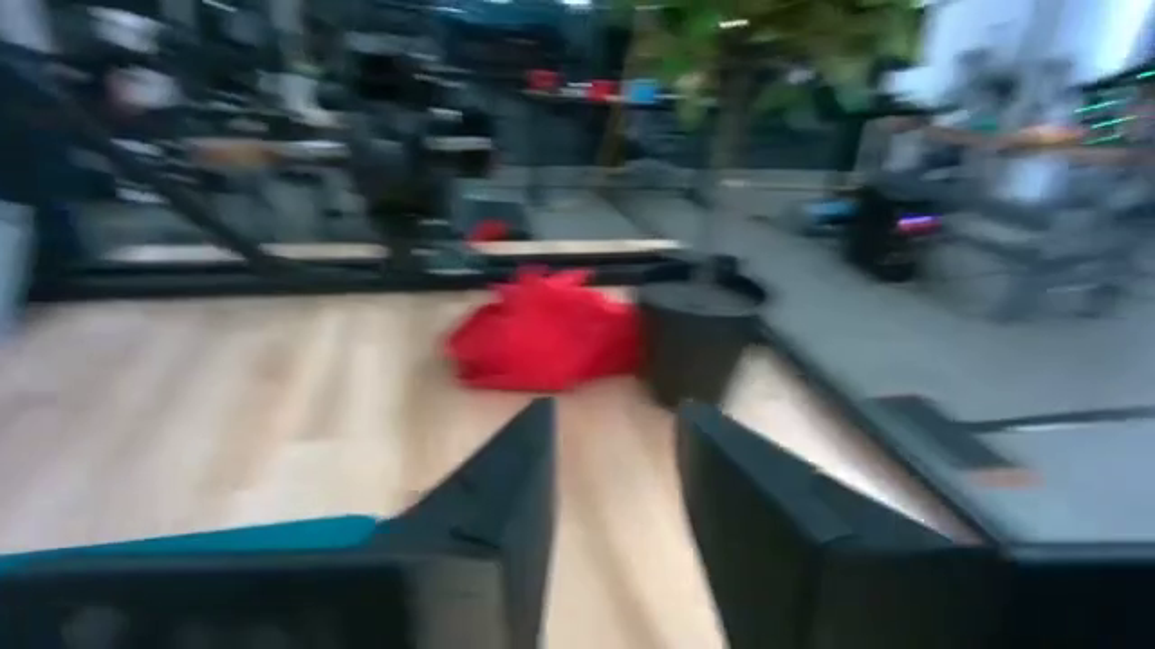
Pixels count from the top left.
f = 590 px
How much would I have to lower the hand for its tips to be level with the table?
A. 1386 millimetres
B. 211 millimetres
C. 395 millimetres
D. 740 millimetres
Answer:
B
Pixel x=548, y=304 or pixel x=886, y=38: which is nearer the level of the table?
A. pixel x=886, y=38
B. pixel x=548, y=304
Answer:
B
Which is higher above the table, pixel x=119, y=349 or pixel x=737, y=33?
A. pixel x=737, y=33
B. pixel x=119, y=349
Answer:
A
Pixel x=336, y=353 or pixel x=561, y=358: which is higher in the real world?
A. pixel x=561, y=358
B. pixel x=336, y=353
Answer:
A
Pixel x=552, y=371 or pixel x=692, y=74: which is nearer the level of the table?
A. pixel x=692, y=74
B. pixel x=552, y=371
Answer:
B
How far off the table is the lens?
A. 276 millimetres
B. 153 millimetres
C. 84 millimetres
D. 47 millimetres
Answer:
A
